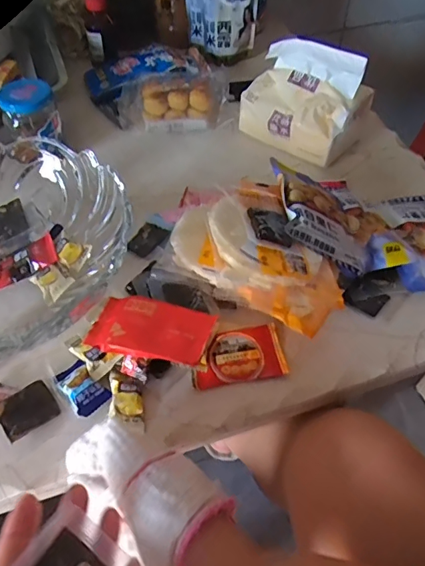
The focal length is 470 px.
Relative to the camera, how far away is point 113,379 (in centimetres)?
38.3

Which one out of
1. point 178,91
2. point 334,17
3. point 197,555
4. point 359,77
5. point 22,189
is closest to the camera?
point 197,555

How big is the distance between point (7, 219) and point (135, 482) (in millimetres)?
275

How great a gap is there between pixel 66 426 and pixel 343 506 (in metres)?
0.209

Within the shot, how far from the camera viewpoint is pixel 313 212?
0.412 meters

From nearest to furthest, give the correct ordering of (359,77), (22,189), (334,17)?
(22,189) → (359,77) → (334,17)

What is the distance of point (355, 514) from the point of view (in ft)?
1.023

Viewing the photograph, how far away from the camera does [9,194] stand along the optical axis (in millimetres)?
453

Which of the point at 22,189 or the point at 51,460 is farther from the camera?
the point at 22,189

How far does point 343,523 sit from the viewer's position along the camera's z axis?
316 millimetres

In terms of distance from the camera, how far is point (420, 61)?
1.095m

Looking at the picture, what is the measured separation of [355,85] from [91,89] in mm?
360

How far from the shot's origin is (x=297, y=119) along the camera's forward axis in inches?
21.35

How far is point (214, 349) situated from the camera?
0.405 m

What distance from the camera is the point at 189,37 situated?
721 millimetres

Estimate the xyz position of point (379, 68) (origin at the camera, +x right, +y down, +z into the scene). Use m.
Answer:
(0.440, -0.565, 1.237)

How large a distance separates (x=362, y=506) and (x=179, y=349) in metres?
0.165

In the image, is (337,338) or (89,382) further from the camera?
(337,338)

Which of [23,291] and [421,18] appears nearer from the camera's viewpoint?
[23,291]

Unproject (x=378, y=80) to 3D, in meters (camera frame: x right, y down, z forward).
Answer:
(0.449, -0.548, 1.272)

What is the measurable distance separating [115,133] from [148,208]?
146mm

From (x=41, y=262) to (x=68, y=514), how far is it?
9.05 inches

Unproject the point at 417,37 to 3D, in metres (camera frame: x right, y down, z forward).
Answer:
(0.451, -0.542, 1.036)
